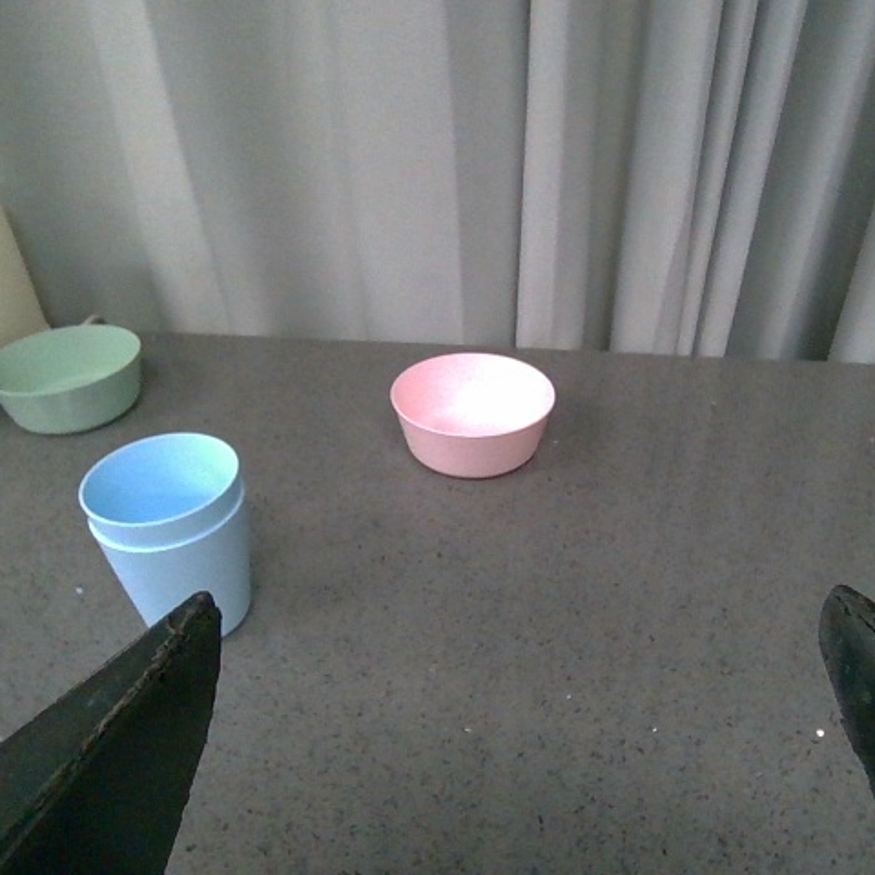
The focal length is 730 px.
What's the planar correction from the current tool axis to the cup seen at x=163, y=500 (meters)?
0.175 m to the left, 0.162 m down
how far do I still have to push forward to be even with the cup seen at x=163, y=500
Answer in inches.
About 10.3 in
